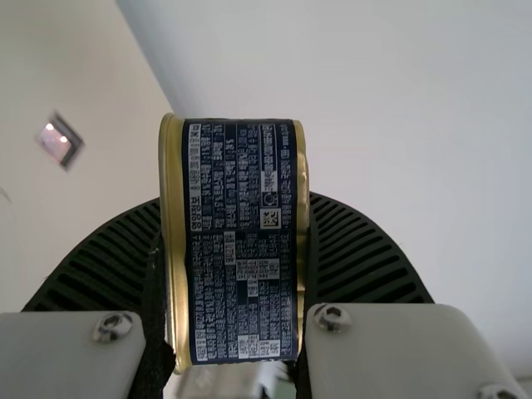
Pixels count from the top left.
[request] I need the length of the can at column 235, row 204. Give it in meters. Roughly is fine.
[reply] approx. 0.08 meters
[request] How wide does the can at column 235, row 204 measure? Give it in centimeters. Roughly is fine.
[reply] approx. 4 centimeters
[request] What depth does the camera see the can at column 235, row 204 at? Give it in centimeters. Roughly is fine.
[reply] approx. 10 centimeters
